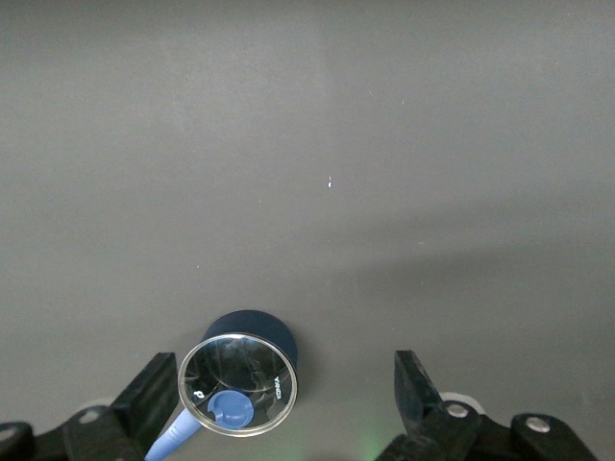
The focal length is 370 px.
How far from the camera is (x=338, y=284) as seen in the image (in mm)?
583

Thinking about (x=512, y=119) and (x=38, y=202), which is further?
(x=38, y=202)

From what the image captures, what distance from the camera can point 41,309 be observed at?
602 millimetres

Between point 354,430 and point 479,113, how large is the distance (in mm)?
553

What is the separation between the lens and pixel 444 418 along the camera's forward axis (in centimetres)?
10.2

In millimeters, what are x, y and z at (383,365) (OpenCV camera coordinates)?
(121, 217, 616)

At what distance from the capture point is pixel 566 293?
579mm

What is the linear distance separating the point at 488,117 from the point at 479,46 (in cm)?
9.3

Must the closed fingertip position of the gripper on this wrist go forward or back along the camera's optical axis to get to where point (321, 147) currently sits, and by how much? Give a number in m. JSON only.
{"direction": "forward", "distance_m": 0.365}

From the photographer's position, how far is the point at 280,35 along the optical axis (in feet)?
1.619

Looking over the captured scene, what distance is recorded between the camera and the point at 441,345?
60.6 centimetres

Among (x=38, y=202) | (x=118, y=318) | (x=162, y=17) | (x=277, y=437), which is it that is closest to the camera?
(x=162, y=17)

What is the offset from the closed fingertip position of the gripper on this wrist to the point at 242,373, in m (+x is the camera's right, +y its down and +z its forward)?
(-0.086, 0.134, 0.363)

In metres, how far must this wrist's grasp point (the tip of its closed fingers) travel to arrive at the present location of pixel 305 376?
0.492

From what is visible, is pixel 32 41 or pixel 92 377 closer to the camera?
pixel 32 41

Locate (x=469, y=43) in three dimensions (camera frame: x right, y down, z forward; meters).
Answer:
(0.211, -0.254, 0.491)

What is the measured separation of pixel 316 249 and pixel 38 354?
1.655ft

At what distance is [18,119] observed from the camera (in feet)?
1.728

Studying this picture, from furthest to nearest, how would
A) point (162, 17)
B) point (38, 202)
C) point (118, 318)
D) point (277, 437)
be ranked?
1. point (277, 437)
2. point (118, 318)
3. point (38, 202)
4. point (162, 17)

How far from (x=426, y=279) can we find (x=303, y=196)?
230mm

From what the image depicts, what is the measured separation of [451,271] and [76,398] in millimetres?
669

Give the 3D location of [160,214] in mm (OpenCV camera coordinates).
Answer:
(-225, -30, 558)

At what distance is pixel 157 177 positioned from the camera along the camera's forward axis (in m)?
0.544

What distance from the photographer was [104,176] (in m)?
0.545

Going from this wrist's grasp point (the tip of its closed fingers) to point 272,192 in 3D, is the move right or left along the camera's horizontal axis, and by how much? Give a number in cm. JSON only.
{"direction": "left", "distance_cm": 4.6}

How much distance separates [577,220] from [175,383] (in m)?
0.607
